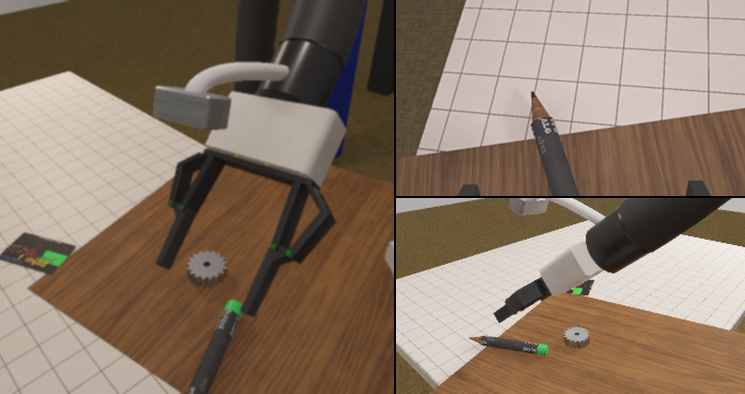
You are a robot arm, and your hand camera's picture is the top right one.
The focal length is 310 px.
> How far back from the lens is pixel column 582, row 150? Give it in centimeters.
23.5 centimeters
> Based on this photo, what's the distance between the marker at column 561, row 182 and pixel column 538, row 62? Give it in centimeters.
10.9 centimeters
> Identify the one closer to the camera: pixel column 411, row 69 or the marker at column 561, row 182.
the marker at column 561, row 182
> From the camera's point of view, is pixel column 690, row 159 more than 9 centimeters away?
yes
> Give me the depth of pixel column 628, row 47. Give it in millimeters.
264 millimeters
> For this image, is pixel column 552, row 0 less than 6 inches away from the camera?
no
